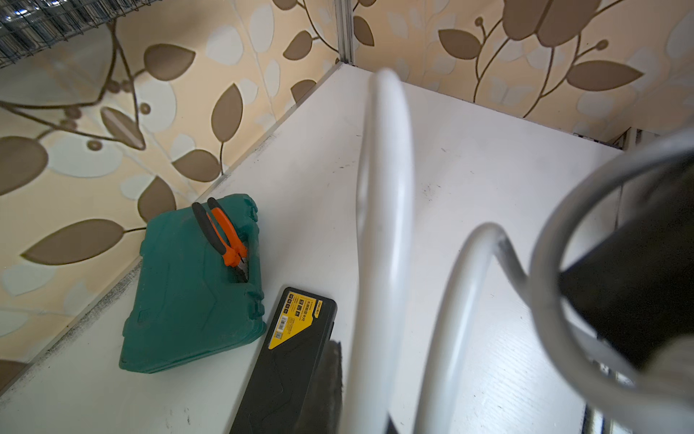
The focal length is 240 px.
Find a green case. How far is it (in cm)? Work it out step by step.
Position in the image: (196, 315)
Endpoints: (182, 209), (193, 359)
Span in pixels = sqrt((193 - 182)**2 + (359 - 209)**2) = 150 px
True span ~ 23.8 cm
Distance = focal length * true span / span in pixels = 240 * 23.8 / 150 = 38.1 cm
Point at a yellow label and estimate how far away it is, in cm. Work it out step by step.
Position in the image: (295, 320)
Endpoints: (278, 318), (305, 329)
Span in pixels = sqrt((305 - 278)**2 + (329 - 318)**2) = 29 px
True span ~ 4.4 cm
Distance = focal length * true span / span in pixels = 240 * 4.4 / 29 = 36.4 cm
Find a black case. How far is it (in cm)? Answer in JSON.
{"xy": [268, 412], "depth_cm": 31.0}
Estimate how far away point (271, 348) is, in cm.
34.6
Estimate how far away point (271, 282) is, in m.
0.419
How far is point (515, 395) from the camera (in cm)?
31.9
